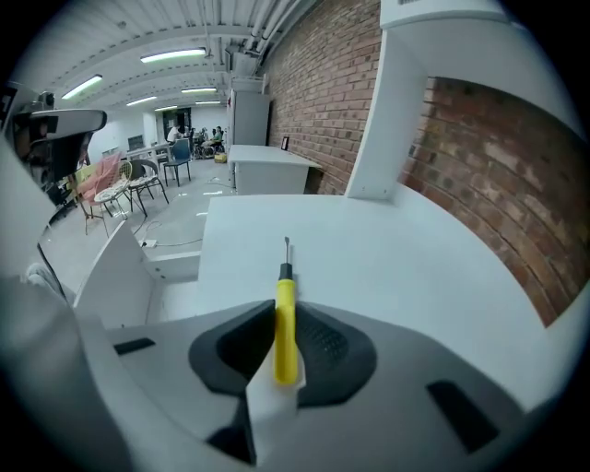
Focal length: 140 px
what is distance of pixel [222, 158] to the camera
Close to 356.9 centimeters.
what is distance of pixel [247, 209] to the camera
Close to 25.3 centimeters.
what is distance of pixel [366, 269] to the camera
Close to 18.7 centimeters.
